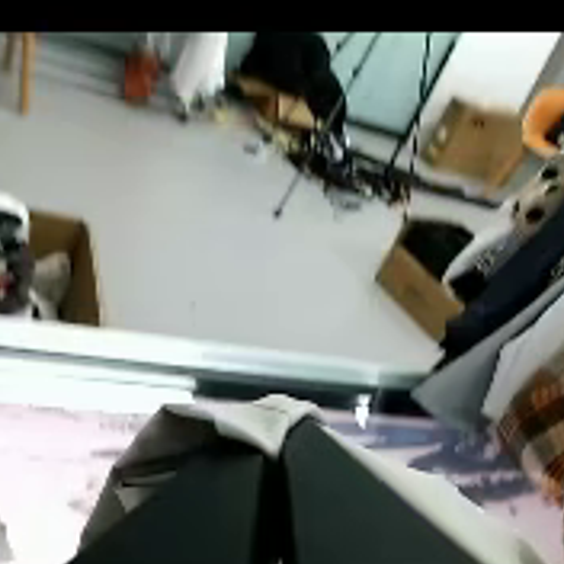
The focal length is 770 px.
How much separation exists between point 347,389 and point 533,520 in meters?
0.32

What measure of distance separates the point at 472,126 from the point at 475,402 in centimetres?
439.4

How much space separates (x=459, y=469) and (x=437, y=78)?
446.1 cm

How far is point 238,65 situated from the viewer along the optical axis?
4.90 meters

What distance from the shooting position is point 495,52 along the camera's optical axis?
5.16 metres

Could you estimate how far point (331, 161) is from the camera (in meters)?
4.98

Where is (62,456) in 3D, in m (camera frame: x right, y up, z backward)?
(-0.240, -0.191, -0.829)

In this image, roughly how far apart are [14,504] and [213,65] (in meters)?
4.11

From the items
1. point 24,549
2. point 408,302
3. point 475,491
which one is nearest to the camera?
point 24,549

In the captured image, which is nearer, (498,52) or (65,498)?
(65,498)

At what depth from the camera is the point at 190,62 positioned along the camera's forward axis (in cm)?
456.0

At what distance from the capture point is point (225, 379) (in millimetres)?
1090

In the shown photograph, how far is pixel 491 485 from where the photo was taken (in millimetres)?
1121

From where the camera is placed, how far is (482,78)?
5245 mm

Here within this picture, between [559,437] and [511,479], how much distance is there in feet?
0.31

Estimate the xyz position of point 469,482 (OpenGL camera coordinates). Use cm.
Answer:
(27.0, -28.9, -110.7)

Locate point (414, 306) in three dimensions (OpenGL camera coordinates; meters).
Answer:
(0.688, -0.125, -4.016)

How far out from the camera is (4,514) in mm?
738

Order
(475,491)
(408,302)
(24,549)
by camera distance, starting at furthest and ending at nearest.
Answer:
(408,302), (475,491), (24,549)

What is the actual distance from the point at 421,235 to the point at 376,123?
4.568 ft

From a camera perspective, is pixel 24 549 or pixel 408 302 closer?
pixel 24 549

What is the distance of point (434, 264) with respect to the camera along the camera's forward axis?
4072 millimetres
